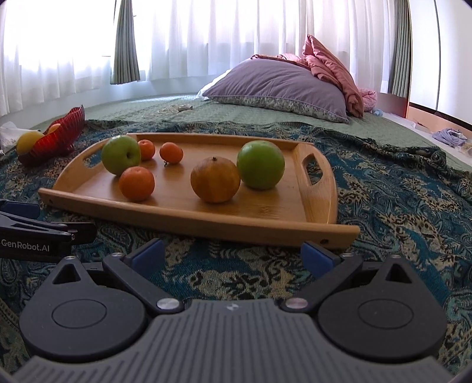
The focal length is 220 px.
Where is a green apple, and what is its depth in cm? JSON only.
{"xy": [261, 161], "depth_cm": 23.9}
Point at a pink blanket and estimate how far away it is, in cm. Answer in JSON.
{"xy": [318, 60], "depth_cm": 92.6}
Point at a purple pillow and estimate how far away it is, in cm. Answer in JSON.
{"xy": [259, 83], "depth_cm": 88.9}
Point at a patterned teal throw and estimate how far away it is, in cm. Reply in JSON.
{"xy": [410, 205], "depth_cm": 23.6}
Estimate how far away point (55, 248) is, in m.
0.115
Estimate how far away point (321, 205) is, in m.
0.203
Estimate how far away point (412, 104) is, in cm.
112.3
